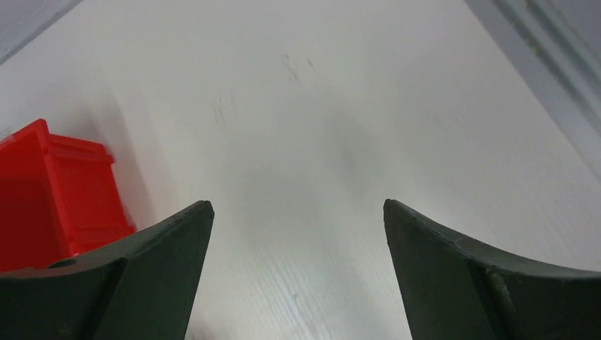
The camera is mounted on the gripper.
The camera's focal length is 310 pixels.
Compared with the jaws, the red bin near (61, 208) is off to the left.
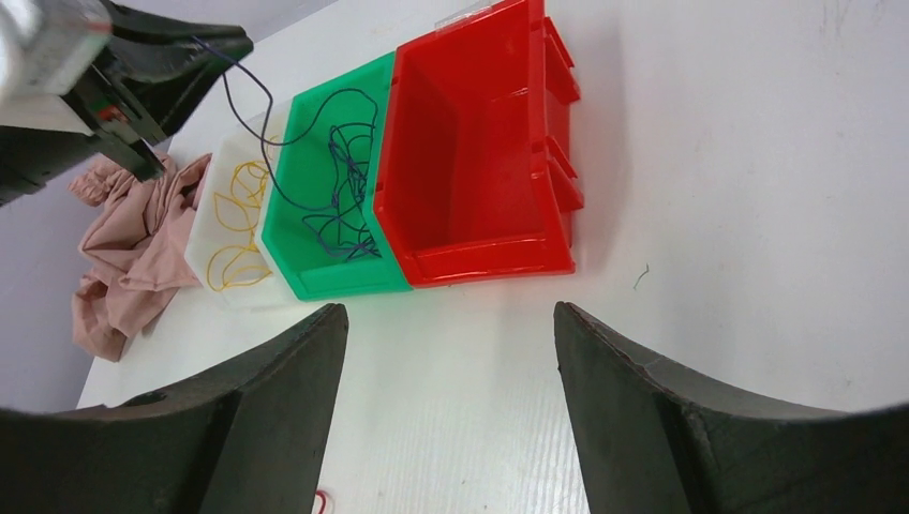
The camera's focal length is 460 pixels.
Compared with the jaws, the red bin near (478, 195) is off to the right.
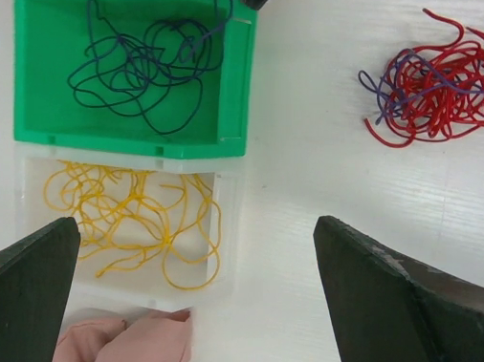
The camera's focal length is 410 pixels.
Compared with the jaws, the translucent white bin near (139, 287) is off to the left.
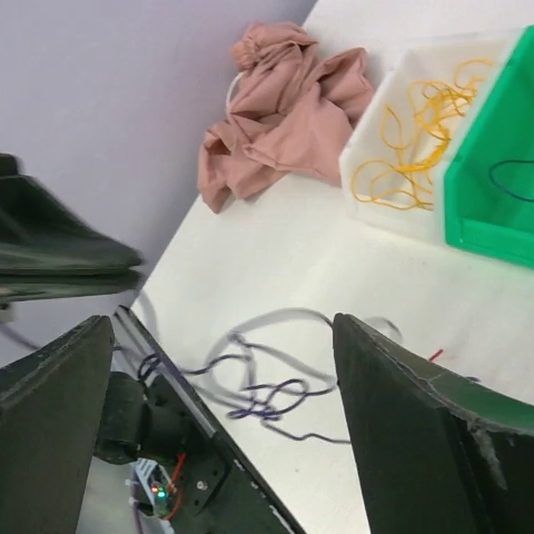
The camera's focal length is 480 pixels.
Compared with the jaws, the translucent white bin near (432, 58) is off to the right.
